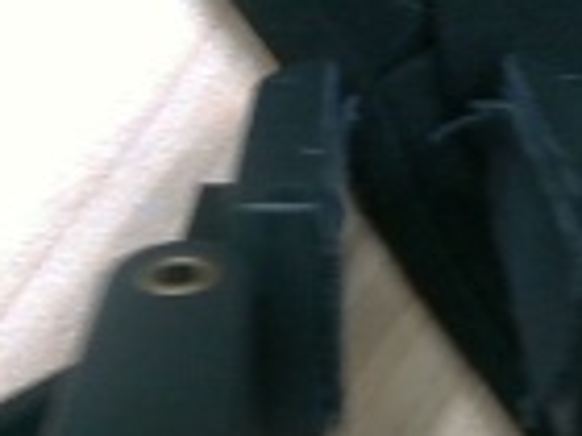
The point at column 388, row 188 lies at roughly 4 inches from the camera.
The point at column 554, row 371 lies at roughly 3 inches from the camera.
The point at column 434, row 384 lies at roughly 4 inches from the camera.
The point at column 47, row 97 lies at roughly 5 inches from the camera.
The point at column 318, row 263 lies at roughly 3 inches from the camera.
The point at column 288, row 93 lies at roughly 4 inches from the camera.
